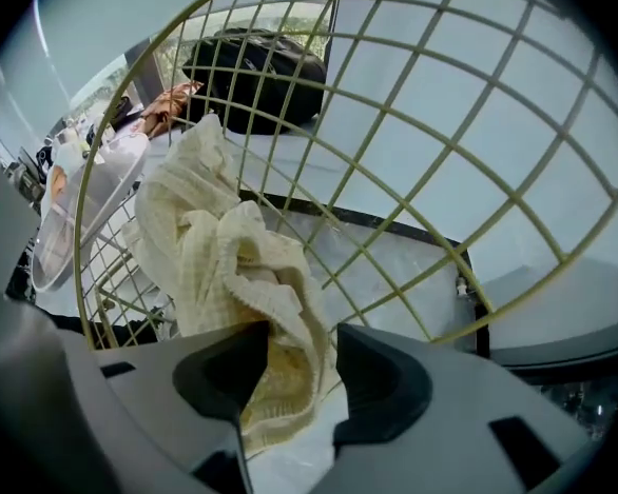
Input: the depth at the surface at (433, 186)? Roughly is fine.
Output: 19 in.
Input: the depth at the surface at (356, 269)? Roughly is fine.
Output: 27 in.
Input: the depth at the surface at (378, 254)? Roughly is fine.
Output: 29 in.
